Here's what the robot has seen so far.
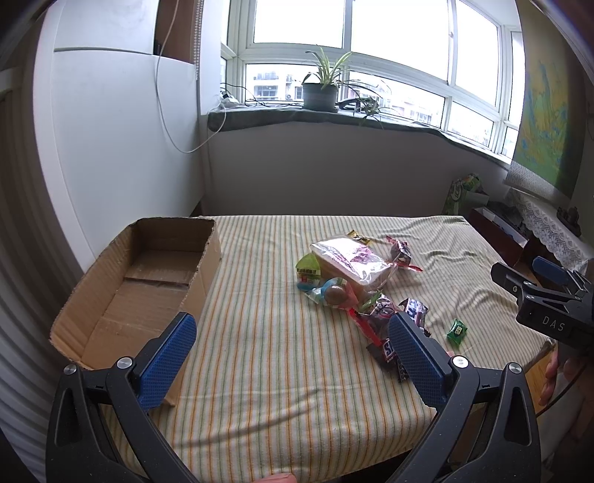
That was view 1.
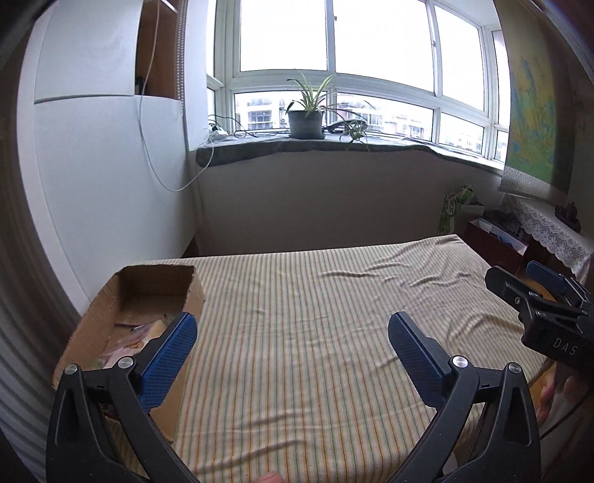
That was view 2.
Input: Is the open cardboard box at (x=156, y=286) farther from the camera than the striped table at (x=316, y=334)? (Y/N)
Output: Y
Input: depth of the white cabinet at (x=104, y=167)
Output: 30.8 cm
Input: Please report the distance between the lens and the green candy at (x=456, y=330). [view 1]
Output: 24.0 cm
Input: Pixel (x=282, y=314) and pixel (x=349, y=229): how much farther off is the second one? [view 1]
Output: 16.4 cm
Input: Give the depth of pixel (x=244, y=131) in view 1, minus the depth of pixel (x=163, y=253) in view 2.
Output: 14.0 cm
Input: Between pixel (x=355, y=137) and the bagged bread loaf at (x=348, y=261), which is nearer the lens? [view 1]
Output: the bagged bread loaf at (x=348, y=261)
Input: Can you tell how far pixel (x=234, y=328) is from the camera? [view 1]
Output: 25.2 cm
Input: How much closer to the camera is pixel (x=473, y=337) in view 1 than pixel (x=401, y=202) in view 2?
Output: 64.5 cm
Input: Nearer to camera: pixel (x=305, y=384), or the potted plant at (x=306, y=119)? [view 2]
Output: pixel (x=305, y=384)
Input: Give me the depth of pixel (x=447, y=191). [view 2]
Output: 86.2 cm
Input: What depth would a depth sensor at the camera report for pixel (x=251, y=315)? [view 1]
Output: 27.0 cm
